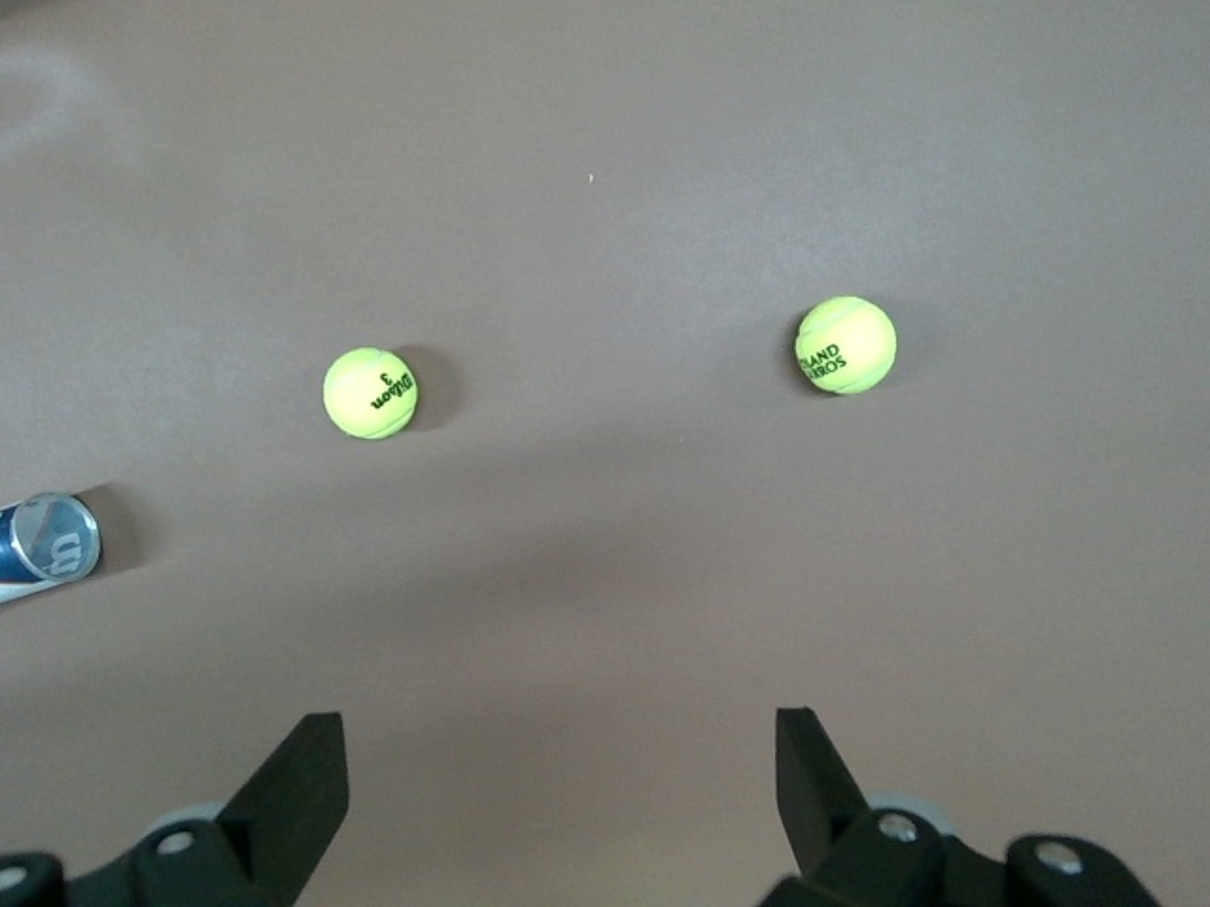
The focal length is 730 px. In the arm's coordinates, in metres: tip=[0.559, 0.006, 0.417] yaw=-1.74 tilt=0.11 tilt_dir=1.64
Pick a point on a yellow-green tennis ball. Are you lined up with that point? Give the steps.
Yellow-green tennis ball: at (846, 335)
Spot straight below the gripper: (649, 456)
Error right in the image ≈ 0.136 m
Error up in the image ≈ 0.091 m
Image right, in the arm's axes = (cos(yaw), sin(yaw)) = (cos(-1.74), sin(-1.74)) = (-0.168, -0.986)
Image up, in the arm's axes = (-sin(yaw), cos(yaw)) = (0.986, -0.168)
Move = error right * image right + error up * image up = 0.136 * (-0.168, -0.986) + 0.091 * (0.986, -0.168) = (0.067, -0.149) m
Target = tip + move = (0.559, 0.006) + (0.067, -0.149) = (0.626, -0.143) m
Length of the move = sqrt(0.067^2 + (-0.149)^2) = 0.163 m
Lined up (within 0.02 m)? 0.163 >= 0.02, so no
